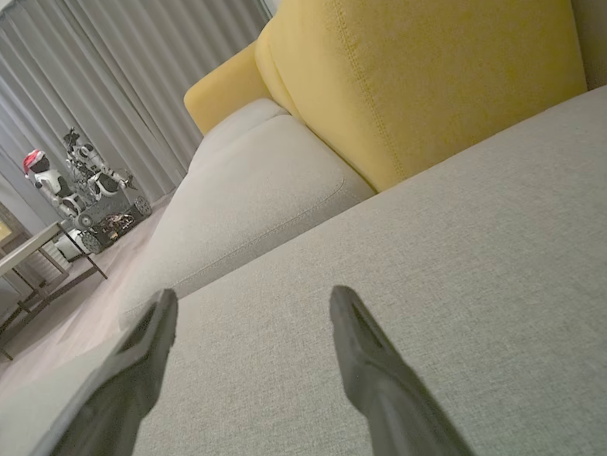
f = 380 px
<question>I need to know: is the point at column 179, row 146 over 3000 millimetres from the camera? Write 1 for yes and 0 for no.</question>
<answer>1</answer>
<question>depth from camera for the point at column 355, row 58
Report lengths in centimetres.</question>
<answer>~56.0 centimetres</answer>
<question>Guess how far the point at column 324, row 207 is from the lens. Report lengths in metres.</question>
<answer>~0.676 metres</answer>
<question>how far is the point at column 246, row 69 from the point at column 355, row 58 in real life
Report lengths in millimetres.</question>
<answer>~2414 millimetres</answer>
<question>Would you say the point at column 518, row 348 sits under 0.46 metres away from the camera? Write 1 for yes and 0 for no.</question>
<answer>1</answer>
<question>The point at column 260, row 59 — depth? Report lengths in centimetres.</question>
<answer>~215.4 centimetres</answer>
